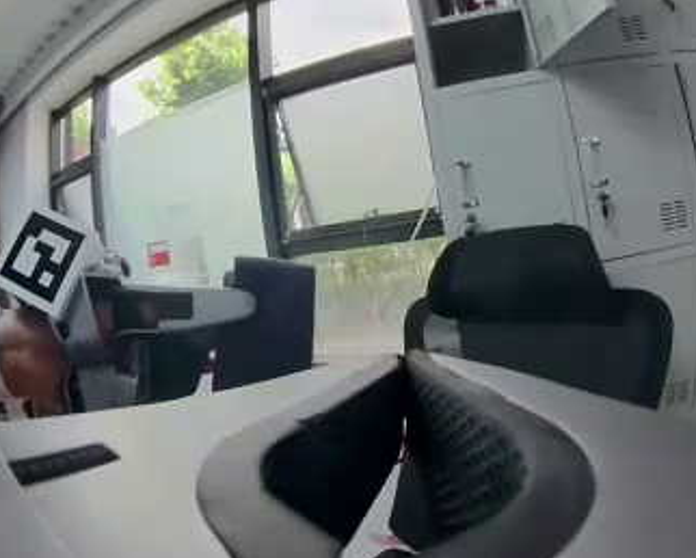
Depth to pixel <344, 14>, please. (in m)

1.4 m

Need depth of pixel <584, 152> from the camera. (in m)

0.6 m

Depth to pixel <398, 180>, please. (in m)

1.5 m

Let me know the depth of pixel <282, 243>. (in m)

1.7 m

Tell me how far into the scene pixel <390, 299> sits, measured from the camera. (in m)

1.6 m

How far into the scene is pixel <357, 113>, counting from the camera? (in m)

1.5 m

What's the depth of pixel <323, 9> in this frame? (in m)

1.4 m

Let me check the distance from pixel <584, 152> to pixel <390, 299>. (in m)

1.2 m

